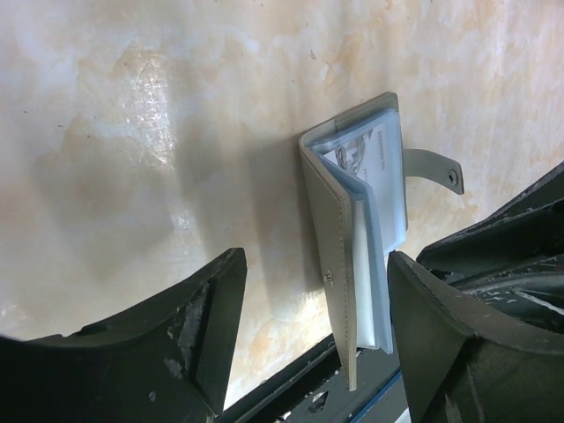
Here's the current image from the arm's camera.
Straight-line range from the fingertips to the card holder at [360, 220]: 0.9 in.
